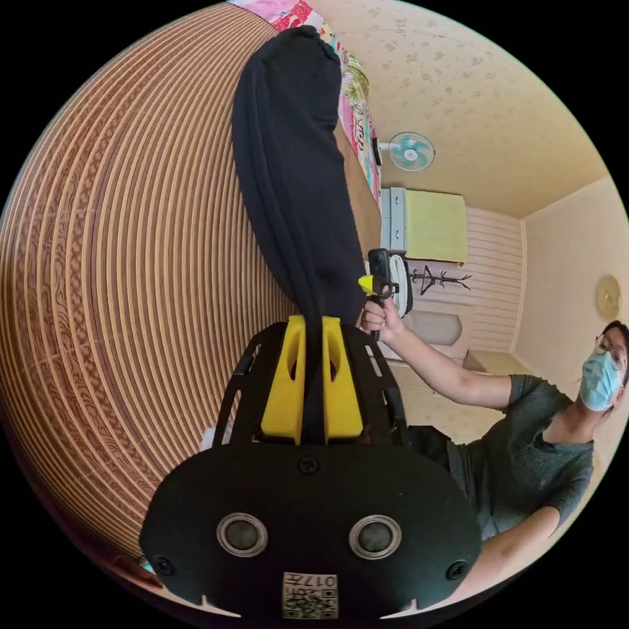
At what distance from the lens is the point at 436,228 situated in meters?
2.000

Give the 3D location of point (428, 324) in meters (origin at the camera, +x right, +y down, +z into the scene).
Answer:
(1.788, 0.046, 2.695)

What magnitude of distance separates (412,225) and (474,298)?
1.457 metres

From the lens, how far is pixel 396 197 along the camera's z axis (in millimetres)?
1985

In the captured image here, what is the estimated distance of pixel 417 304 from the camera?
2697 mm

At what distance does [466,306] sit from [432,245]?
1.119m

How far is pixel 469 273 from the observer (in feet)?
7.028

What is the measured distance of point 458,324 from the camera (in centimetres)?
242.0

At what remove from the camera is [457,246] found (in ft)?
6.418

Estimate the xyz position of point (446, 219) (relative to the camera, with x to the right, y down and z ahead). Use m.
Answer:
(1.716, -1.355, 1.892)

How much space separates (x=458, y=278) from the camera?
2252 mm

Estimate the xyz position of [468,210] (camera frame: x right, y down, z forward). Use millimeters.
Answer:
(2168, -1597, 1840)

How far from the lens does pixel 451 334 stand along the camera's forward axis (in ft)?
8.196

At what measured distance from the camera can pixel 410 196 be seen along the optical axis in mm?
1988

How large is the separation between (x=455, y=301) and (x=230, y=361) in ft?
10.297

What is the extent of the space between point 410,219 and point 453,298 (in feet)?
4.445
